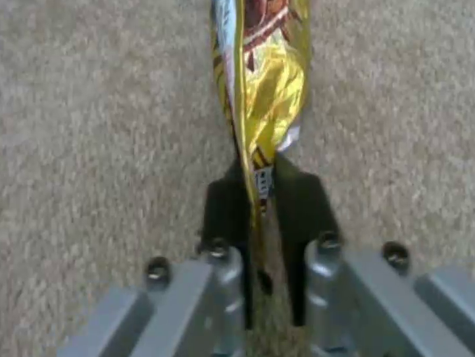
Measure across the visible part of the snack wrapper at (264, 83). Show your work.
True span ≈ 3.7 cm
Edge pixels: (217, 82), (306, 84)
Apparent span = √((306 − 217)² + (84 − 82)²) = 89 px
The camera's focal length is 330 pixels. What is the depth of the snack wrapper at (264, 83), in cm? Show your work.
Depth = focal length × true span / apparent span = 330 × 3.7 / 89 = 13.7 cm
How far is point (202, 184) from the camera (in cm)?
12.6
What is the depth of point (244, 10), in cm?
13.4
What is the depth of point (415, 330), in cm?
6.2
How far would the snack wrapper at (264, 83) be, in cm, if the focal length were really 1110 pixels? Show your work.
Depth = focal length × true span / apparent span = 1110 × 3.7 / 89 = 46.1 cm
